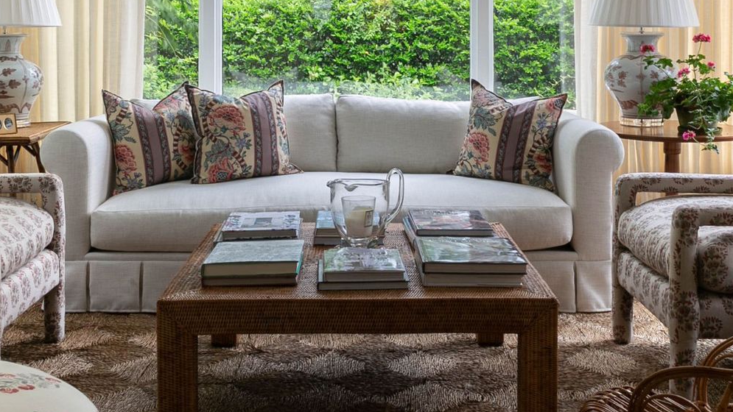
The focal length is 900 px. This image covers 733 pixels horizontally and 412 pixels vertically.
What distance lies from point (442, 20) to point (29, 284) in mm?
2709

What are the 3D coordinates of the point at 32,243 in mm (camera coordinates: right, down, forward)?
(-1062, 118, 2854)

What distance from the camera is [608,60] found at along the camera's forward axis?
15.1 feet

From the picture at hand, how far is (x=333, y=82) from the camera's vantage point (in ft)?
15.6

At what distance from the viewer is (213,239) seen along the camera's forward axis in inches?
107

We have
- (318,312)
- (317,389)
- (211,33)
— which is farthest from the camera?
(211,33)

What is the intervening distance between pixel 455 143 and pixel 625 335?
4.17 ft

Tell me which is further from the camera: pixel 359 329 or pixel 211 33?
pixel 211 33

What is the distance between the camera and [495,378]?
2726 mm

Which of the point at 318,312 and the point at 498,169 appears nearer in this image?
the point at 318,312

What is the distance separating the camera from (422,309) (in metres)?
2.08

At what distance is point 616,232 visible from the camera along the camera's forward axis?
3.07 m

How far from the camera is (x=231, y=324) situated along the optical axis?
207 centimetres

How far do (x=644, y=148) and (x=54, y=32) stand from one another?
3.11 meters

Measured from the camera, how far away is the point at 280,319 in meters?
2.08

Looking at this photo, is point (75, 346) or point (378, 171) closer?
point (75, 346)

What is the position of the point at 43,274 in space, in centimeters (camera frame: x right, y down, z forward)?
(-105, 22, 293)

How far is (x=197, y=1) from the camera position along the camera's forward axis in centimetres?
471

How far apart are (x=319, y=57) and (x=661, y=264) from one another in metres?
2.57

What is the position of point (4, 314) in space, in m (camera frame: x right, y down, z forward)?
(-1.05, 0.31, 2.60)

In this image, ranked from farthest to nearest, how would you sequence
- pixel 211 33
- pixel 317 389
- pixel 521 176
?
1. pixel 211 33
2. pixel 521 176
3. pixel 317 389

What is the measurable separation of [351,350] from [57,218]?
110 cm

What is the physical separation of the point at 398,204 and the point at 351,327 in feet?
1.41
